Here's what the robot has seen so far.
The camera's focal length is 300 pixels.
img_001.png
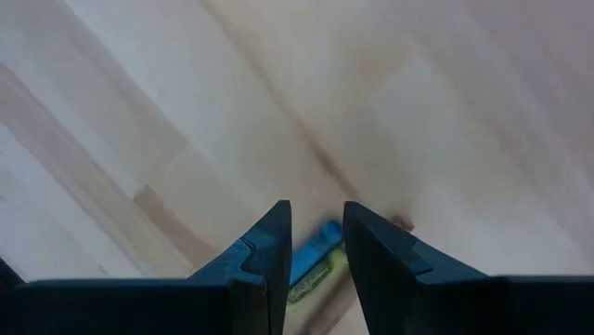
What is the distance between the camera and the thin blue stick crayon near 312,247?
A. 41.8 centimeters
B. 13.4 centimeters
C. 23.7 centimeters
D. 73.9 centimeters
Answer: B
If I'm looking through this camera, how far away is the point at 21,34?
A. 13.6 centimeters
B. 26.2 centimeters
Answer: A
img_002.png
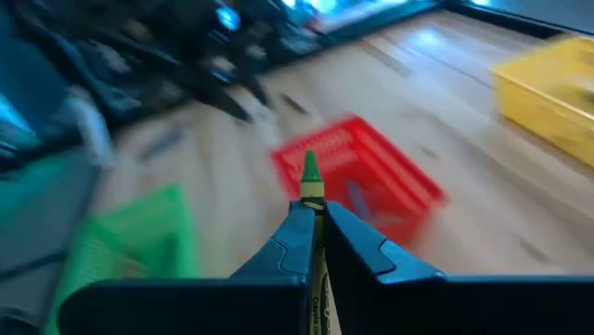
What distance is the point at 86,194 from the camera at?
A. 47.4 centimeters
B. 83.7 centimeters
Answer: A
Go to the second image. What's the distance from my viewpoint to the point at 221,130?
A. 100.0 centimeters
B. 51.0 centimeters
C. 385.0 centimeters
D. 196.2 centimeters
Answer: B
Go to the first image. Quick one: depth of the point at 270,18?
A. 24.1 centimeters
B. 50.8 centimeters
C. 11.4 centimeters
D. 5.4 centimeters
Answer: C
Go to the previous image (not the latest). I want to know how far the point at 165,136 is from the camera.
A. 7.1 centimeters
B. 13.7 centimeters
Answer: B
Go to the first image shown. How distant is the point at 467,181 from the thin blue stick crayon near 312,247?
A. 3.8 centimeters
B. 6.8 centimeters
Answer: B
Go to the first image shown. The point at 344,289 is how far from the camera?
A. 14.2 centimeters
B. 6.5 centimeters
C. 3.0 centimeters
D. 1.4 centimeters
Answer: A
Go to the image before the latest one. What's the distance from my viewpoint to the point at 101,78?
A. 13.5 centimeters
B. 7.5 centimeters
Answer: A
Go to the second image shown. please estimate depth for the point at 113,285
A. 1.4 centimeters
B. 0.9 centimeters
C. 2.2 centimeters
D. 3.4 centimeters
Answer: D
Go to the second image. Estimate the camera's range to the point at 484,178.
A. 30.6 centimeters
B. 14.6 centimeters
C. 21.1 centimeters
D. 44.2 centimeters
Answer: A
